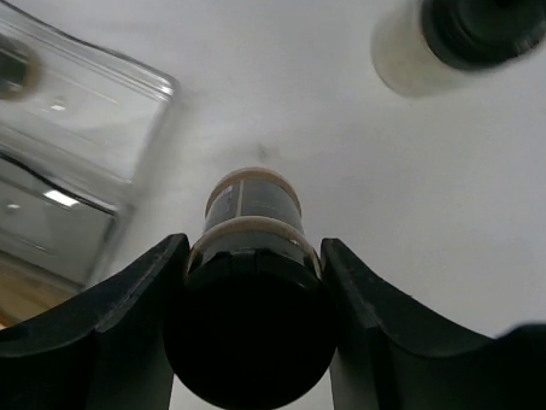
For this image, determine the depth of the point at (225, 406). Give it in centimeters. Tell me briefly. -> Somewhere near 11.0cm.
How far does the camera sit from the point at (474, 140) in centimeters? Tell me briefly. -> The camera is 33.9cm from the point at (474, 140).
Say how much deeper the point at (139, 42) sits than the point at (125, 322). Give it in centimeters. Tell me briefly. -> Roughly 23.1cm farther from the camera.
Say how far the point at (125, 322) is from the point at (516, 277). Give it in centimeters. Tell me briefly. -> Roughly 33.6cm in a straight line.
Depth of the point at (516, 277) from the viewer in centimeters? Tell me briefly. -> Around 34.9cm.
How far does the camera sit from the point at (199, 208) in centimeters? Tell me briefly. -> About 33.0cm.
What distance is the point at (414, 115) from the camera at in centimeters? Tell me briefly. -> Depth: 33.5cm.
